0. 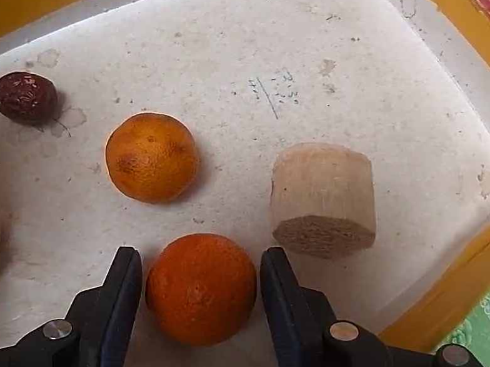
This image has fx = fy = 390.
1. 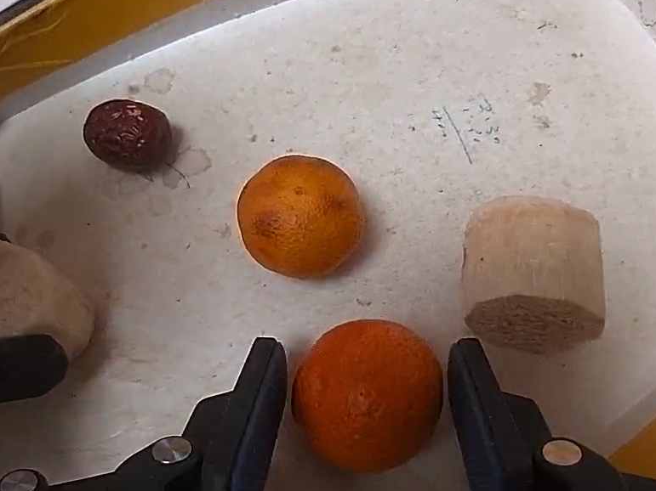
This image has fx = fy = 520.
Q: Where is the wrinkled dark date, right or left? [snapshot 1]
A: left
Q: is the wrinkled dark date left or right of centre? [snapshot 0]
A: left
